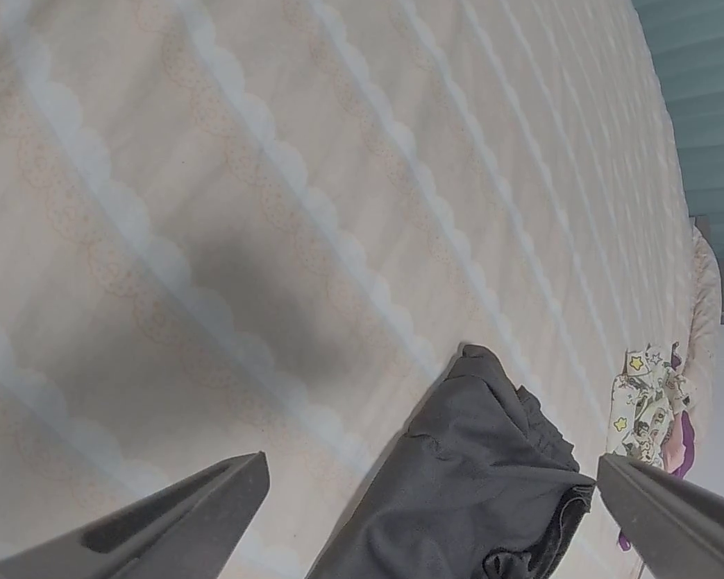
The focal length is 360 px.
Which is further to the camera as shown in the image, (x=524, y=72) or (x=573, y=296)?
(x=573, y=296)

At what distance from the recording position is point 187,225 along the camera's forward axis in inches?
5.96

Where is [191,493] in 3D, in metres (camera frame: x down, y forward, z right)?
(0.045, 0.073, -0.040)

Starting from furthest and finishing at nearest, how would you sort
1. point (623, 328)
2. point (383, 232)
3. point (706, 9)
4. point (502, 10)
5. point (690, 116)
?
point (690, 116) → point (706, 9) → point (623, 328) → point (502, 10) → point (383, 232)

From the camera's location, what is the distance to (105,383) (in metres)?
0.133

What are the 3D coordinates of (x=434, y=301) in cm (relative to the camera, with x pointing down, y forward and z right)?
(0.8, 23.5, 4.7)

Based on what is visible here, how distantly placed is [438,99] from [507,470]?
28.0cm

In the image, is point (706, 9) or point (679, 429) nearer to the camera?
point (679, 429)

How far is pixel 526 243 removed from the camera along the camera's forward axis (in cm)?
29.8

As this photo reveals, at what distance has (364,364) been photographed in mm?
205

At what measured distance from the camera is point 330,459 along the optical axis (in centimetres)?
19.2

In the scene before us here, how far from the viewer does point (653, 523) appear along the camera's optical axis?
5.3 cm

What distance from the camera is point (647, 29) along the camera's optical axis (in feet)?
2.814

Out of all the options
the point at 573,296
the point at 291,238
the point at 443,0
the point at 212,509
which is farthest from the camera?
the point at 573,296

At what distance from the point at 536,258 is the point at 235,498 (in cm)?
30.8

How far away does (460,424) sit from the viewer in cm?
21.7

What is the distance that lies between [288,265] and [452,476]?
0.166 metres

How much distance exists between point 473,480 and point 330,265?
17.3 cm

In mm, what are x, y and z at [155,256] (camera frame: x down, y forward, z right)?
(-14, 144, -87)

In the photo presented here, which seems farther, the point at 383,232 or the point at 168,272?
the point at 383,232

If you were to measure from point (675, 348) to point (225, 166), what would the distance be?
1057mm

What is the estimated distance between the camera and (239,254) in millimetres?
165

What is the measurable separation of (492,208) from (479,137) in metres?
0.057
